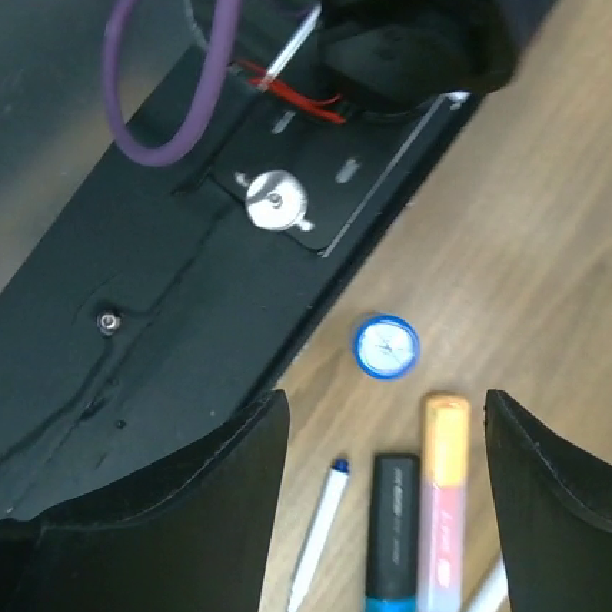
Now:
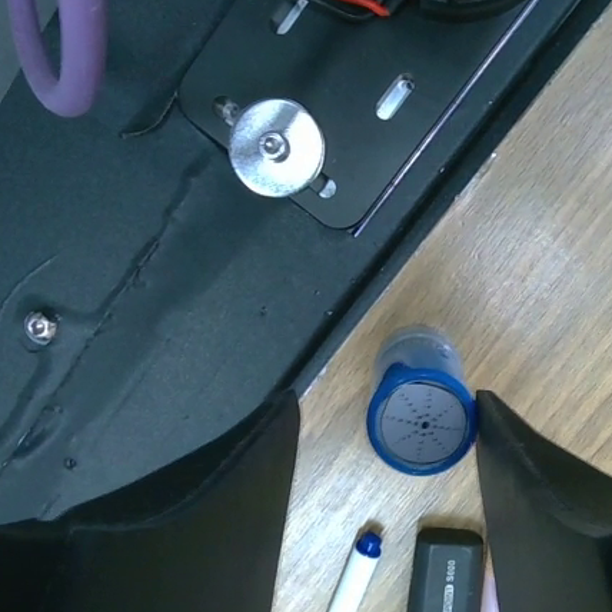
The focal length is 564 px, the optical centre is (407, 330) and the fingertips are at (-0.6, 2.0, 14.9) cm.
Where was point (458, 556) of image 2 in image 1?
[402, 465]
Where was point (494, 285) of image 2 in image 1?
[416, 284]
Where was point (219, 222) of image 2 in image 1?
[235, 248]
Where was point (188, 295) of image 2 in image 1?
[212, 297]
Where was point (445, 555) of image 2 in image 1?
[393, 465]
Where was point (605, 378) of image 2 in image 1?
[488, 342]
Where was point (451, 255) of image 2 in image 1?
[387, 267]
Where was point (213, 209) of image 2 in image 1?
[232, 240]
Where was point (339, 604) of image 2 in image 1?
[321, 514]
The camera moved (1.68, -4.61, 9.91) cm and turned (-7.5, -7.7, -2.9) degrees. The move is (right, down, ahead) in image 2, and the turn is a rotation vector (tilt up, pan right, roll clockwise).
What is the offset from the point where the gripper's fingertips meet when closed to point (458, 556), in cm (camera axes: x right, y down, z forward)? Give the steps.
Same point in image 1: (402, 465)
Lens distortion: small
Corrected for the turn = (402, 465) rotated by (7.5, 7.7, 2.9) degrees = (473, 391)
Shift in y = 391 - 556 = -165 px
Pixels from centre = 391 - 330 = 61 px
Depth = (focal length * move down - pixels from centre * move ahead) / shift = (564 * (-4.61) - 61 * 9.91) / (-165) = (-2600.04 - 604.51) / (-165) = -3204.55 / (-165) = 19.4 cm
Right of the camera = (x - centre x) * depth / focal length = (458 - 407) * 19.4 / 564 = 1.8 cm
Down from the camera = (y - centre y) * depth / focal length = (556 - 330) * 19.4 / 564 = 7.8 cm
Offset = (right, down, depth) - fingertips = (1.8, 7.8, 19.4) - (-0.6, 2.0, 14.9) = (2.4, 5.8, 4.5) cm
If I closed now, would that point be between the fingertips? no
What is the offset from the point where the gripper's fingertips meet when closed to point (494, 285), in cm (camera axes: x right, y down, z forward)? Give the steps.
Same point in image 1: (416, 284)
Lens distortion: small
Corrected for the turn = (416, 284) rotated by (7.5, 7.7, 2.9) degrees = (498, 210)
Shift in y = 210 - 285 = -75 px
Pixels from centre = 210 - 330 = -120 px
Depth = (focal length * move down - pixels from centre * move ahead) / shift = (564 * (-4.61) - (-120) * 9.91) / (-75) = (-2600.04 - (-1189.2)) / (-75) = -1410.84 / (-75) = 18.8 cm
Right of the camera = (x - centre x) * depth / focal length = (494 - 407) * 18.8 / 564 = 2.9 cm
Down from the camera = (y - centre y) * depth / focal length = (285 - 330) * 18.8 / 564 = -1.5 cm
Offset = (right, down, depth) - fingertips = (2.9, -1.5, 18.8) - (-0.6, 2.0, 14.9) = (3.5, -3.5, 3.9) cm
If I closed now, would that point be between the fingertips? no
